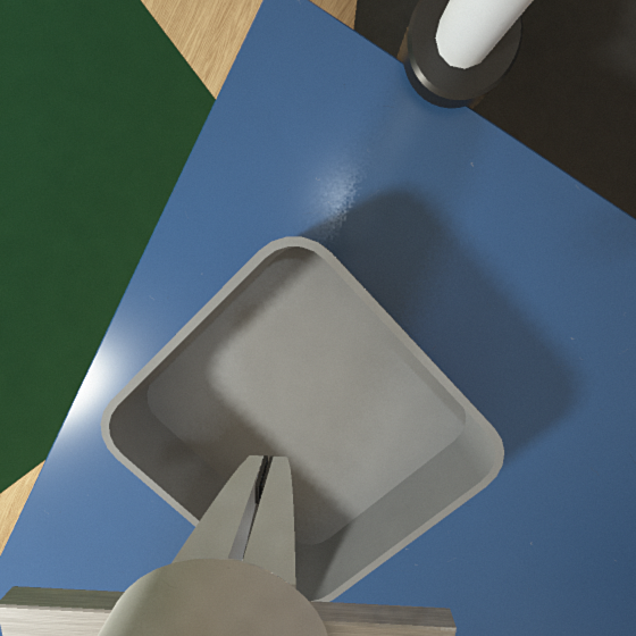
Which of the spot at (563, 419) and the spot at (587, 159) is at the front, depth-wise?
the spot at (563, 419)

Give me the range from the camera to the bin located at (309, 409). Give it in cm.
35.2 centimeters

Please estimate how far the spot at (301, 159) lies from the bin located at (309, 409). Give it in cm.
24.1 centimeters

What's the z-distance of the spot at (132, 124) from the camera? Give it in cm.
65.9 centimeters

Of the two, the spot at (499, 311) and the spot at (488, 432), which one is farther back?
the spot at (499, 311)

is the spot at (493, 431) further away than 40 centimeters from cam
no

Measure the spot at (132, 124) to the spot at (488, 432), straight line. Give it in cm.
78.3 centimeters

Along the viewing direction, how far away is the spot at (301, 159)? Give it in cm.
30.7 centimeters

